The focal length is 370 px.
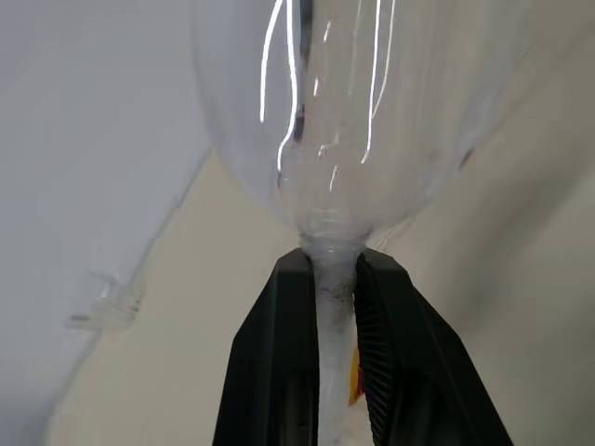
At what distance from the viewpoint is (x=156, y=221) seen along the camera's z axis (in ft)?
1.89

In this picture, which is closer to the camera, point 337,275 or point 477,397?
point 477,397

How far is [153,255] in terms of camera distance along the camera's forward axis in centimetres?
53.8

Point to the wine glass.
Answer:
(345,111)

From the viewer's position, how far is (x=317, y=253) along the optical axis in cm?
7.6

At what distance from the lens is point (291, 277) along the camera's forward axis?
0.08m

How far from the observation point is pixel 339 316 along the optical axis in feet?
0.29

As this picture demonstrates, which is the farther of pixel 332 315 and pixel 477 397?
pixel 332 315

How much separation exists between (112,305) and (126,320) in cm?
4.0

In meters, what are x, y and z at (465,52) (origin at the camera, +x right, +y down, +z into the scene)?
(0.062, -0.061, 0.130)

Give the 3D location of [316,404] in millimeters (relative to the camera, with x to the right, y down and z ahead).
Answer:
(4, 31, 63)

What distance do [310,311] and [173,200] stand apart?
532mm

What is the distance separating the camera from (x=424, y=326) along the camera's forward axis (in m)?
0.07

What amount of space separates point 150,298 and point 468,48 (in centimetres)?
45.9

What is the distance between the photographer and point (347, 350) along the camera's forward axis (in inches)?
3.55

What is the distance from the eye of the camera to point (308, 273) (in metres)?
0.08
